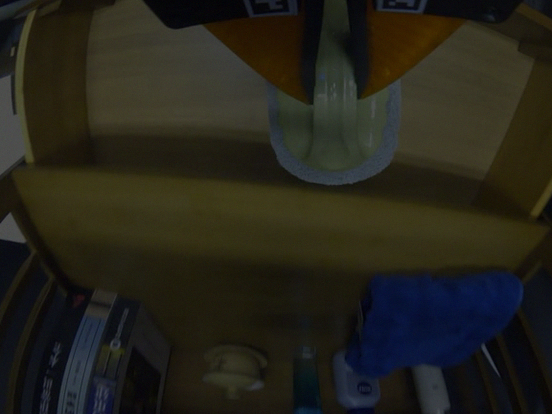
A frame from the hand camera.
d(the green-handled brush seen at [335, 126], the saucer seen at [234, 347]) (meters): 0.371
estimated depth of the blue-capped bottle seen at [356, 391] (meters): 0.356
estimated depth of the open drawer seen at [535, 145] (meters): 0.231
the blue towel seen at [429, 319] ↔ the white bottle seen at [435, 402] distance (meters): 0.216
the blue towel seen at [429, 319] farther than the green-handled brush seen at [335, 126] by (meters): 0.108
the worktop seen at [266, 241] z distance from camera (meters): 0.251
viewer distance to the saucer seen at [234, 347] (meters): 0.388
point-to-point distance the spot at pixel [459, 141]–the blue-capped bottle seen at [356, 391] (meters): 0.410
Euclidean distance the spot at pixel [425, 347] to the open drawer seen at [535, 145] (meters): 0.293
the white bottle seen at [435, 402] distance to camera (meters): 0.311
